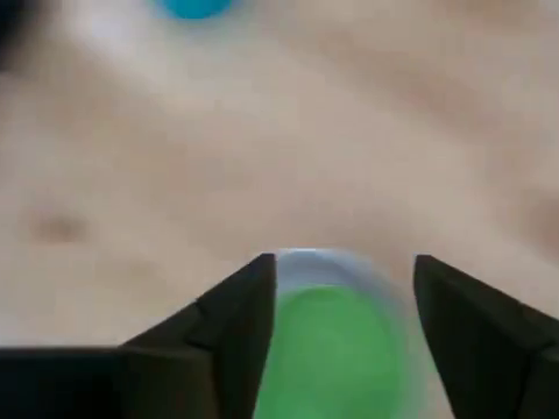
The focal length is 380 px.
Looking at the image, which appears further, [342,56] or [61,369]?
[342,56]

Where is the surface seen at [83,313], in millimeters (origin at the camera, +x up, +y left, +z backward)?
(-95, 178, -360)

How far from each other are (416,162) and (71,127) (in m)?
0.33

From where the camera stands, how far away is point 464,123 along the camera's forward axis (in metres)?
0.29

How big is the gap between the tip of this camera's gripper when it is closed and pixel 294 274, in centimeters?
21.1

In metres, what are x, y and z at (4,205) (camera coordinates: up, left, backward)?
(0.004, 0.271, -0.398)

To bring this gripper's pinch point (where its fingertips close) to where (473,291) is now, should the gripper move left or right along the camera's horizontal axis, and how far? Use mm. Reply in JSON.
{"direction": "right", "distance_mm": 21}

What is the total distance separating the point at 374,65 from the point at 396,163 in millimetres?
89

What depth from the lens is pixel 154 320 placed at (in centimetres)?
34.2

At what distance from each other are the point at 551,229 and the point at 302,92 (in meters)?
0.23

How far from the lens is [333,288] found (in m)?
0.30

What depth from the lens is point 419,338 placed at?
0.28 m

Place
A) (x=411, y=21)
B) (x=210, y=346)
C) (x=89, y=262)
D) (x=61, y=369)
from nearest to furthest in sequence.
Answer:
(x=61, y=369), (x=210, y=346), (x=411, y=21), (x=89, y=262)

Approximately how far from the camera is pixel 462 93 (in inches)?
11.75

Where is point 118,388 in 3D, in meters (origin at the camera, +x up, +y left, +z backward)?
(-0.016, 0.015, -0.036)

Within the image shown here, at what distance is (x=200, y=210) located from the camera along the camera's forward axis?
34.4cm

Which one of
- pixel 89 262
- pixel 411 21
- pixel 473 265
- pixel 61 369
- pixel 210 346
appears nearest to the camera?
pixel 61 369

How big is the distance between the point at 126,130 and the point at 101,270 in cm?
13.3

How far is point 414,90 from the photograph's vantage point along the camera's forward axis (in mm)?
309

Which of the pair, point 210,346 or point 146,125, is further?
point 146,125

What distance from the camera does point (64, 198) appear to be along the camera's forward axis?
1.251 feet

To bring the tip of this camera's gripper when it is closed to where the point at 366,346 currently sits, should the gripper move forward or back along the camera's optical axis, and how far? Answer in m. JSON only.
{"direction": "forward", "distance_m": 0.184}

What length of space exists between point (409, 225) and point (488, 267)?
0.223 feet

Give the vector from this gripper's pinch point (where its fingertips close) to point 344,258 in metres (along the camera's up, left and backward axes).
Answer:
(-0.022, -0.033, -0.199)

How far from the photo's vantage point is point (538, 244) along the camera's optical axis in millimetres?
270

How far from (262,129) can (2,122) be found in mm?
278
